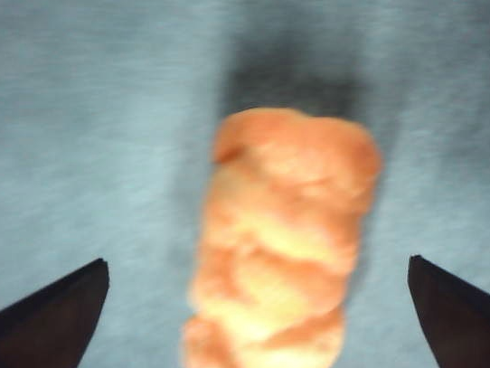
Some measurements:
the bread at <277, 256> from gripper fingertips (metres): 0.008
